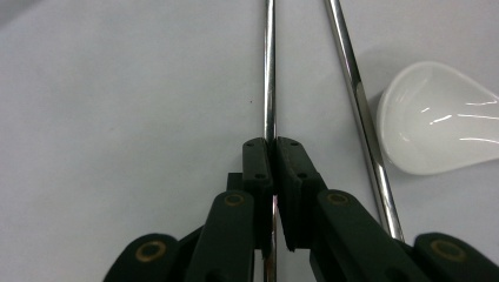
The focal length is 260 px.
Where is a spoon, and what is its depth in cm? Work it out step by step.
Position in the image: (439, 118)
Edges: (437, 64), (437, 173)
Size in the image = 173 - 64 = 109 px
Actual size ≈ 4.4 cm
Depth = focal length · actual size / size in the image = 260 · 4.4 / 109 = 10.5 cm
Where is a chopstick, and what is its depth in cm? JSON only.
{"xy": [270, 71], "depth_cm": 10.8}
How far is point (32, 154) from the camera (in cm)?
10.9
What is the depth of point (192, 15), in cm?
10.6
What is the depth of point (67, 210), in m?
0.112
